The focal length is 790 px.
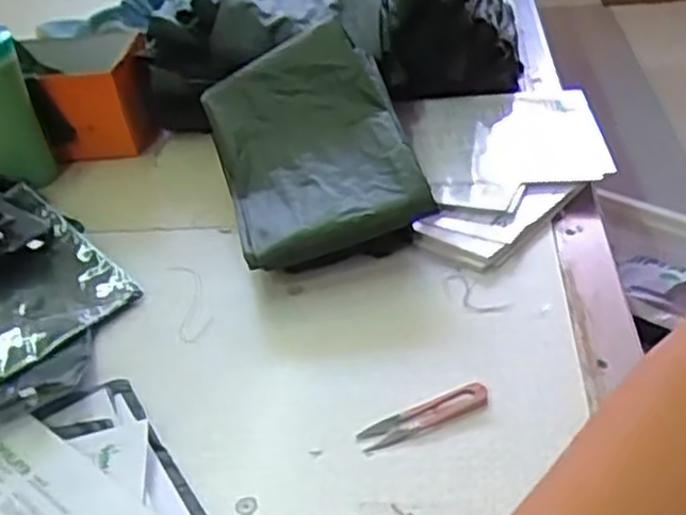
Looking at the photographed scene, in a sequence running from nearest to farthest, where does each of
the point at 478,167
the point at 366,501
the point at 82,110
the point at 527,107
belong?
the point at 366,501 < the point at 82,110 < the point at 478,167 < the point at 527,107

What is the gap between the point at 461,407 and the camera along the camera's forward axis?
1.936ft

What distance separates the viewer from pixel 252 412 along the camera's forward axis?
2.021 feet

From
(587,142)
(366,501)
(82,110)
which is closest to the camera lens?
(366,501)

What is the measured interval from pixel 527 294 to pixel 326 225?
0.192 metres

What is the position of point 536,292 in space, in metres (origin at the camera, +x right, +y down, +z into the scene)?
(0.173, 0.031, 0.701)

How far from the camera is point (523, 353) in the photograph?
2.090ft

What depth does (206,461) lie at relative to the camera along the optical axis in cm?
57.6

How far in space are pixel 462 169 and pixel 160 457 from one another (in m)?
0.562

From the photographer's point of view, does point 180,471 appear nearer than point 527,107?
Yes

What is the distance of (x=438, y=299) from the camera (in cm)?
70.6

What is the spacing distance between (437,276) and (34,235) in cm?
39.2

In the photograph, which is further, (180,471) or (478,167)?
(478,167)

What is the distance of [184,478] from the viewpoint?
1.842 ft

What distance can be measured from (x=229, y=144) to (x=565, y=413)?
0.453 m

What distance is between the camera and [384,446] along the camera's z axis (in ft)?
1.881

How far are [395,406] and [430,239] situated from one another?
21.3 cm

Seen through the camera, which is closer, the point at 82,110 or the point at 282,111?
the point at 282,111

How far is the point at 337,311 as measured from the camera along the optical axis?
712mm

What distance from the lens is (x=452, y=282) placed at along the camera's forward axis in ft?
2.367

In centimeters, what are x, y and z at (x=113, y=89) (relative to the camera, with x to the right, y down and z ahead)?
(-26.0, -19.1, 89.3)

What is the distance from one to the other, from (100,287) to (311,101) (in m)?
0.292

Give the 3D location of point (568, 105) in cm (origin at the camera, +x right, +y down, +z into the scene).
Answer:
(36.3, -24.6, 126.0)
